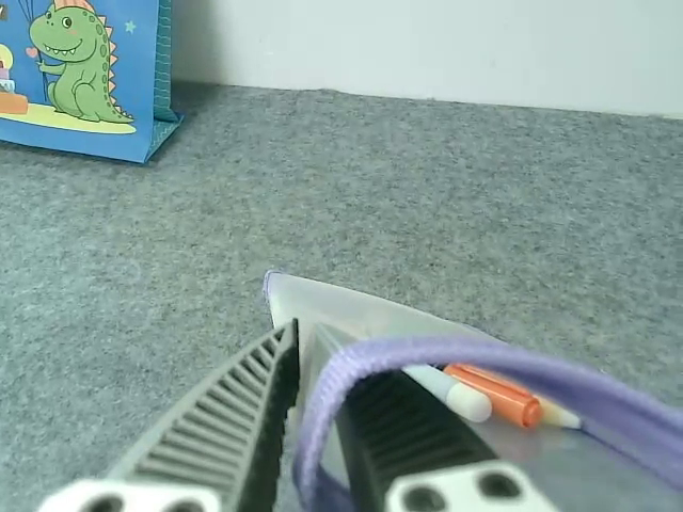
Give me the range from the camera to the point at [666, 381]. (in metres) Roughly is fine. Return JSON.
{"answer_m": 0.28}
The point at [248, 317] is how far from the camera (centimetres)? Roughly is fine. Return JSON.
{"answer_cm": 31}
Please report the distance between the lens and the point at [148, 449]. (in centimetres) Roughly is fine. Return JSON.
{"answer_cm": 8}
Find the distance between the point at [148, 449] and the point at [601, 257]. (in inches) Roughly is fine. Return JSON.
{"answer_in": 13}
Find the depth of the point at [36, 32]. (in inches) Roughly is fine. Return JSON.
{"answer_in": 15}
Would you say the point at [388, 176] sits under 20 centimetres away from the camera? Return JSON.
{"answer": false}
